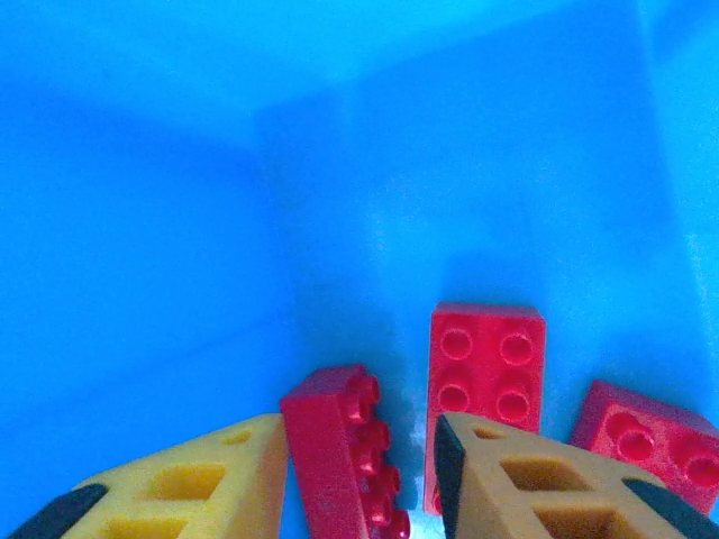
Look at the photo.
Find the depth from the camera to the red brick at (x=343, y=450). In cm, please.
Approximately 12.9 cm.

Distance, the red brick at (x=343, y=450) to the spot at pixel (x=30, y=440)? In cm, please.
8.0 cm

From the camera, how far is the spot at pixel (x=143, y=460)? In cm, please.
About 7.0 cm from the camera.

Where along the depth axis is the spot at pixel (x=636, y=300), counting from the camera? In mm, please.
Close to 132 mm.

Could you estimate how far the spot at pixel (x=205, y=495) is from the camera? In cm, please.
Roughly 7.2 cm from the viewpoint.

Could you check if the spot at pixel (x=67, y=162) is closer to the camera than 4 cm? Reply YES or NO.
NO

